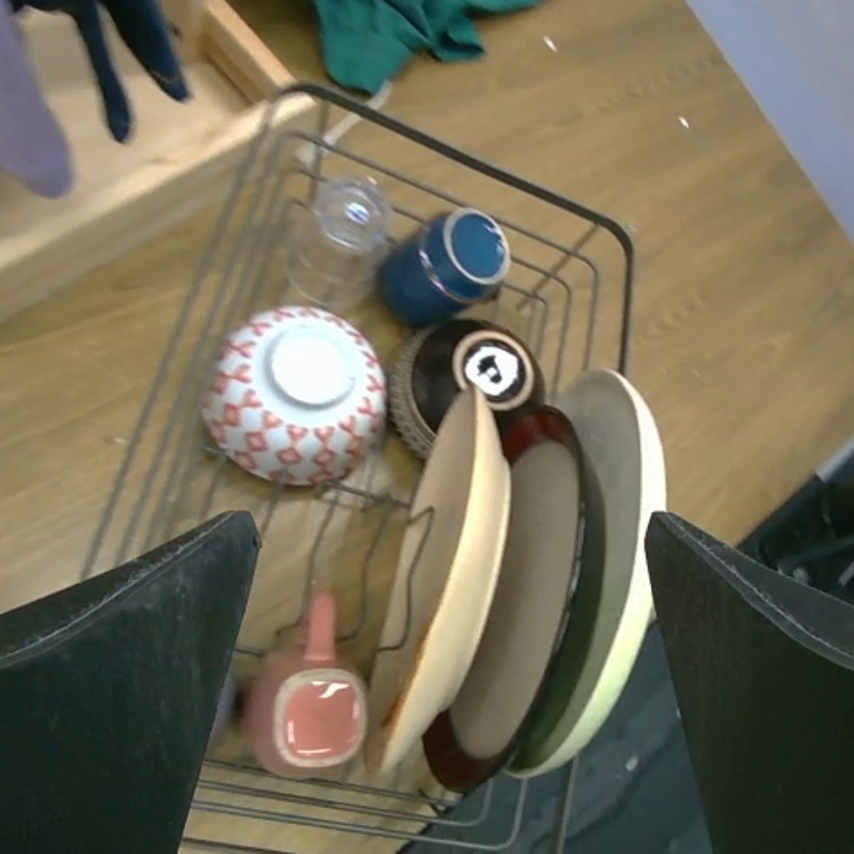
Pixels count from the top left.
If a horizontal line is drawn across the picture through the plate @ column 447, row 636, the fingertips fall above it.
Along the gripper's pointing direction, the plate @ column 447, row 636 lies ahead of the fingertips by 4 cm.
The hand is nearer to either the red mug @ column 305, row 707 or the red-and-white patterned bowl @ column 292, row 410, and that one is the red mug.
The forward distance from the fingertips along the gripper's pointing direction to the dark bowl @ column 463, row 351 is 24 cm.
